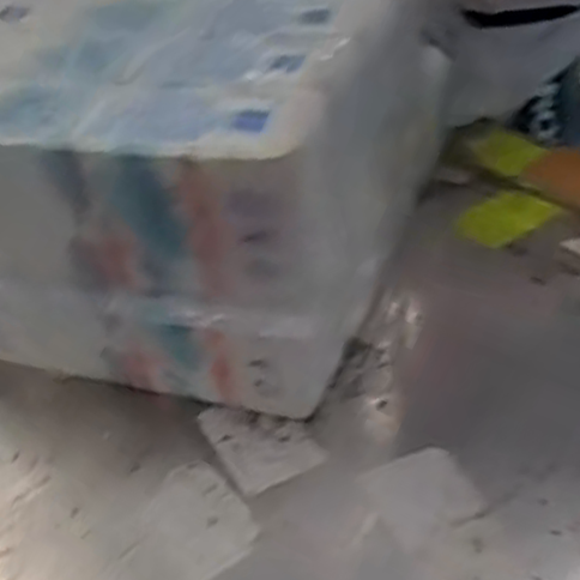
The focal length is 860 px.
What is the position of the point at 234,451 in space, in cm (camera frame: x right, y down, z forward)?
(-4.6, 13.4, 70.7)

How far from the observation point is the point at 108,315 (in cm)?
71.6

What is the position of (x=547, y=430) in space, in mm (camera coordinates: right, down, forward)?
(207, 114, 698)

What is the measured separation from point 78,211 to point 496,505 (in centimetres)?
38.2

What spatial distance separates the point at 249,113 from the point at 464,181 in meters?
0.433

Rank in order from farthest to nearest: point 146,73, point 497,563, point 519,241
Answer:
1. point 519,241
2. point 146,73
3. point 497,563

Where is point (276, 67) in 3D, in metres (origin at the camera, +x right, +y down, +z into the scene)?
(-0.011, -0.163, 0.651)

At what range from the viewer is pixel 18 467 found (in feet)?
2.373

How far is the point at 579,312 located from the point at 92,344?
17.36 inches

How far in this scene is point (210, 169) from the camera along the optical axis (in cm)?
57.9

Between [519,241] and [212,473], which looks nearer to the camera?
[212,473]

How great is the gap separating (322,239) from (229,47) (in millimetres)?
185

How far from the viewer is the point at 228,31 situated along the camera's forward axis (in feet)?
2.400

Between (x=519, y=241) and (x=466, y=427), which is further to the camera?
(x=519, y=241)

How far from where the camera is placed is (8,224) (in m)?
0.675

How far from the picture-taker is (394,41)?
78.5cm

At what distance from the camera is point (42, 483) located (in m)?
0.702

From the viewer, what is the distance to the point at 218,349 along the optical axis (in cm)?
69.6

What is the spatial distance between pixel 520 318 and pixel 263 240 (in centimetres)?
30.3

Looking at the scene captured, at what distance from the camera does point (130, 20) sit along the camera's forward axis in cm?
74.9

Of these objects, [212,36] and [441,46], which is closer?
[212,36]

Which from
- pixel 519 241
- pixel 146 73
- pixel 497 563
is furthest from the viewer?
pixel 519 241

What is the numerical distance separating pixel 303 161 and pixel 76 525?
33.6 centimetres
